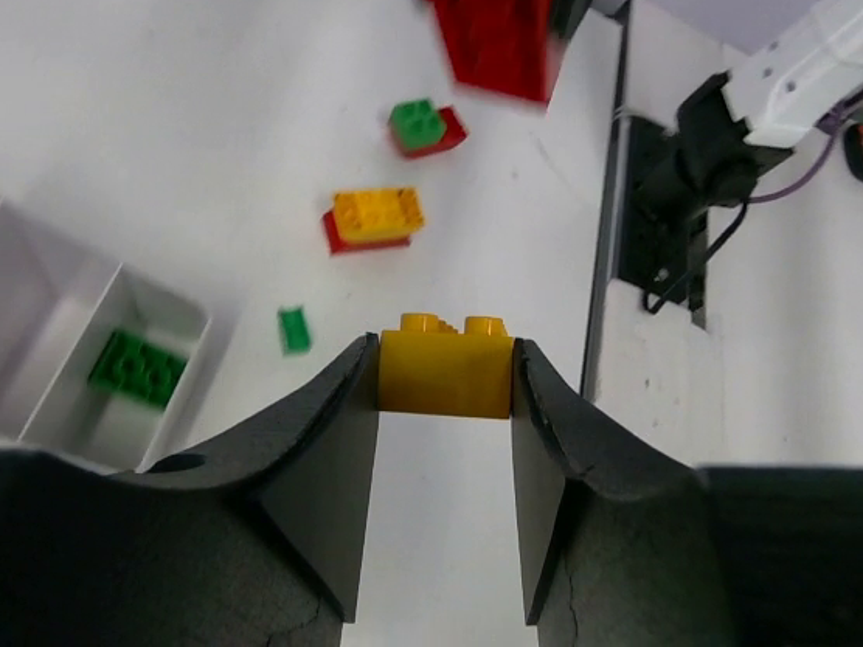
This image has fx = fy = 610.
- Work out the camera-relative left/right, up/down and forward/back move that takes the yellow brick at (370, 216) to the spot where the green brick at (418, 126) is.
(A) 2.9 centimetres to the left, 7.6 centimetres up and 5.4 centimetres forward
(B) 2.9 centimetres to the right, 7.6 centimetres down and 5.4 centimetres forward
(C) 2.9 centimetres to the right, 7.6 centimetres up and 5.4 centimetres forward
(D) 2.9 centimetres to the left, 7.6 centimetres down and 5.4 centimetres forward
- C
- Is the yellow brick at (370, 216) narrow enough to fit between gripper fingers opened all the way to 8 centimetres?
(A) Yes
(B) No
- A
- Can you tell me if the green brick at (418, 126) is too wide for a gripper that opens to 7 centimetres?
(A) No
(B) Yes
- A
